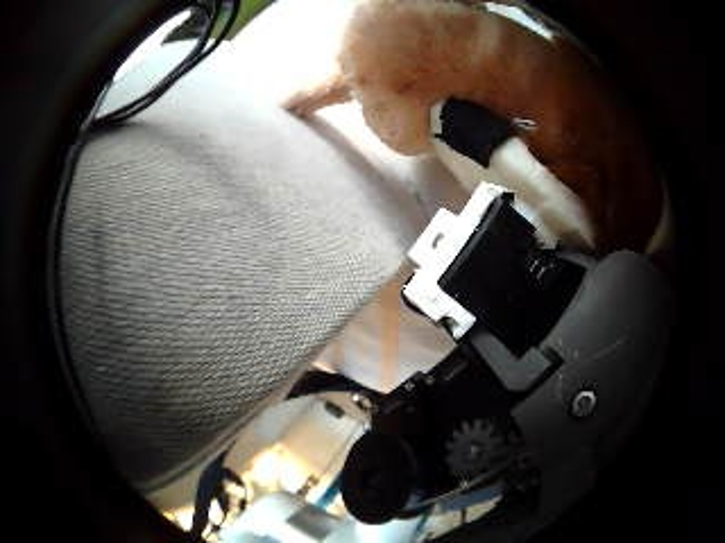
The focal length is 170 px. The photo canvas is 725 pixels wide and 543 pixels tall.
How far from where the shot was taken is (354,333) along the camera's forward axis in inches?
6.81

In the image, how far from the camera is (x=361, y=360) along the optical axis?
0.185 metres

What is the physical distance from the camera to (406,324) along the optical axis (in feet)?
0.451

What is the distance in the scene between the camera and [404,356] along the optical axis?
151 mm

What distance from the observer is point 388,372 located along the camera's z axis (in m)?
0.171

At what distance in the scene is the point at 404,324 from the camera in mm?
139

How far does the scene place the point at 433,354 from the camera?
5.30 inches

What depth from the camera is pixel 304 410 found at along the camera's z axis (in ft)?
7.801

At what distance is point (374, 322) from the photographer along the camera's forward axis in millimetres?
153
